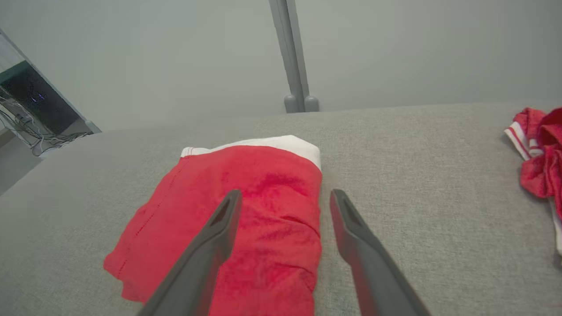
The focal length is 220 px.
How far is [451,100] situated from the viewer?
0.54m

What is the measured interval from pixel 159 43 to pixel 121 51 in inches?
6.26

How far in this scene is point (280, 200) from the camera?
0.550 ft

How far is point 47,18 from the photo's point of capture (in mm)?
673

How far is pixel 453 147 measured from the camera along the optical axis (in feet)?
0.74

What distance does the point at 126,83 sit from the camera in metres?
0.80

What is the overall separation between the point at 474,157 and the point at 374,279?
219mm

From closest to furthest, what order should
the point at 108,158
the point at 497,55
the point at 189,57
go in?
the point at 108,158, the point at 497,55, the point at 189,57

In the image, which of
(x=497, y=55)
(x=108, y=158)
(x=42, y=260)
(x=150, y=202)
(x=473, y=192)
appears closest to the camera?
(x=473, y=192)

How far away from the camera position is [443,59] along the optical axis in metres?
0.49

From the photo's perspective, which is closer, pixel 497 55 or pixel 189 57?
pixel 497 55

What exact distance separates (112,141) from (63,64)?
2.158 ft

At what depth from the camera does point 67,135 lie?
1567 millimetres

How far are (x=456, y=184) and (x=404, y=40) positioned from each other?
422 millimetres

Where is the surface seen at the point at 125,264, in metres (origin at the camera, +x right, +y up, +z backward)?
(-0.123, -0.084, -0.163)

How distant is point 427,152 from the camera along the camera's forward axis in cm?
22.6

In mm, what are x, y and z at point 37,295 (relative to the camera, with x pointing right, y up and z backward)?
(-256, -143, -202)

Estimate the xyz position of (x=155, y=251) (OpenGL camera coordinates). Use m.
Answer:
(-0.098, -0.073, -0.163)

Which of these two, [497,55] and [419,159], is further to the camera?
[497,55]

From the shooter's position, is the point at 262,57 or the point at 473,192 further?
the point at 262,57

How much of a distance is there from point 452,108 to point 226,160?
11.58 inches

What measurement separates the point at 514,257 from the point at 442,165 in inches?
3.69

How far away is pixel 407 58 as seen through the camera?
509mm
